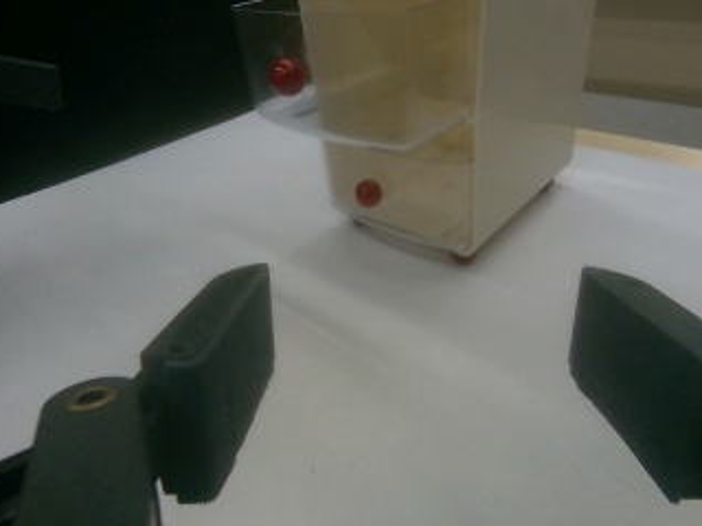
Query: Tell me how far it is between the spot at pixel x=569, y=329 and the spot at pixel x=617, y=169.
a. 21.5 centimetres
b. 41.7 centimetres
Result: a
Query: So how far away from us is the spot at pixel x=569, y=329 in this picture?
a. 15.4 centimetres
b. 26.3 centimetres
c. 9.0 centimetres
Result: b
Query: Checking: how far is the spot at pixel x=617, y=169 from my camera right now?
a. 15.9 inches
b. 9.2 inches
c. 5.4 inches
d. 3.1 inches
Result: a
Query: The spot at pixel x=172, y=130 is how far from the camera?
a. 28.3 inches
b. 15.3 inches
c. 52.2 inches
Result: a
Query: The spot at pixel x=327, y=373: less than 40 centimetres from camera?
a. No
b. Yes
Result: b
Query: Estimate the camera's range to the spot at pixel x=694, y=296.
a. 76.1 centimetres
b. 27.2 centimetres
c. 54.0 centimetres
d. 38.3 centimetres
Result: b
